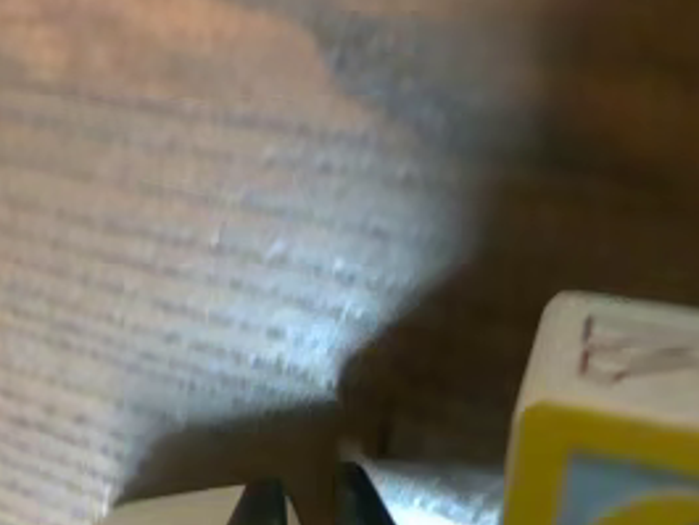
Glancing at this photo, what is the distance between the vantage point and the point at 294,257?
0.10m

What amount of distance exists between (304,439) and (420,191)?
3.5 centimetres

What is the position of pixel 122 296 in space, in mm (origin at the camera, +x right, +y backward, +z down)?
(-30, -112, 5)

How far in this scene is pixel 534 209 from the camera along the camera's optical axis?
0.309 feet

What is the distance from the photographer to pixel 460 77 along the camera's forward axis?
0.09m

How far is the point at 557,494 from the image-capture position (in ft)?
0.22

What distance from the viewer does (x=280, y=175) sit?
0.333 feet

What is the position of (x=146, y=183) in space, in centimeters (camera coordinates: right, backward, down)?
(-2.6, -10.7, -1.0)

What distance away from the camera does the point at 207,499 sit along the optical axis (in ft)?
0.37

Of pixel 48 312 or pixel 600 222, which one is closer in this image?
pixel 600 222

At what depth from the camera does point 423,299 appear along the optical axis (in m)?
0.10

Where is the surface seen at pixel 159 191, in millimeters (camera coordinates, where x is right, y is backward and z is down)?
(-24, -107, -9)

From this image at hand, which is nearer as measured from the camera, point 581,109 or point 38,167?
point 581,109

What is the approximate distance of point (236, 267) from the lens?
106mm

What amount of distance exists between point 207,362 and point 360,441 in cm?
2.2

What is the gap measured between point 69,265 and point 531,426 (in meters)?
0.07

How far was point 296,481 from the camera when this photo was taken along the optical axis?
11.1cm

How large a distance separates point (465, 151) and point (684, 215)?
0.076 feet

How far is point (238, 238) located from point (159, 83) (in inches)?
0.85

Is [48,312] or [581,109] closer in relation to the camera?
[581,109]
